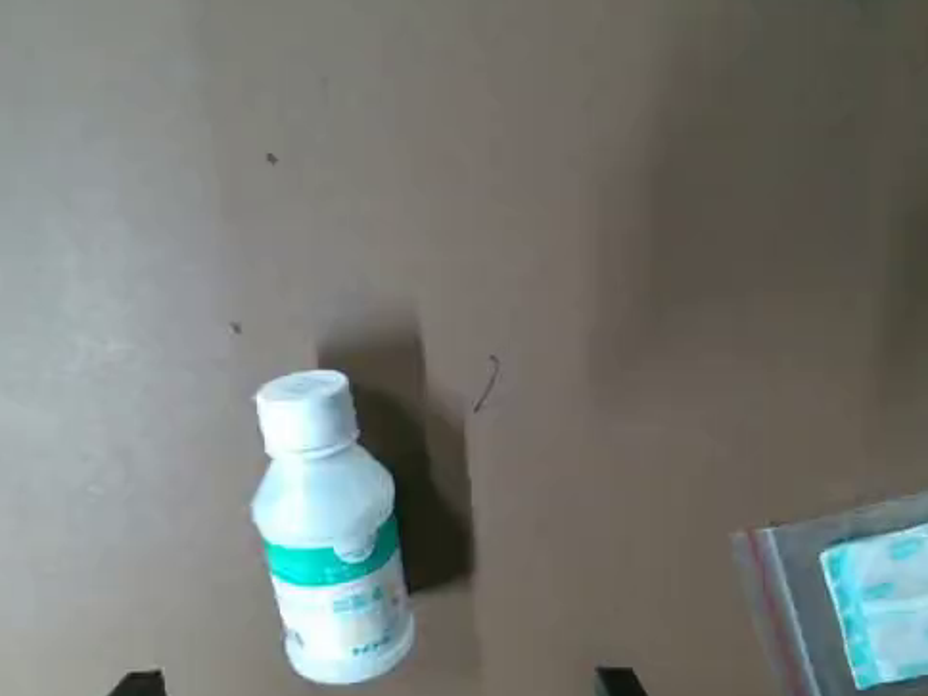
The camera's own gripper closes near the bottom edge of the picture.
**Question:** Do we move right or left to line up with the small bottle at (324,499)?
**Answer:** left

**Question:** How far should I advance the hand so its fingertips are level with the small bottle at (324,499)? Round it. Spell it out.
**Answer:** seven centimetres

**Question:** To aim at the small bottle at (324,499), must I shift up or down in what my camera sees?
**Answer:** up

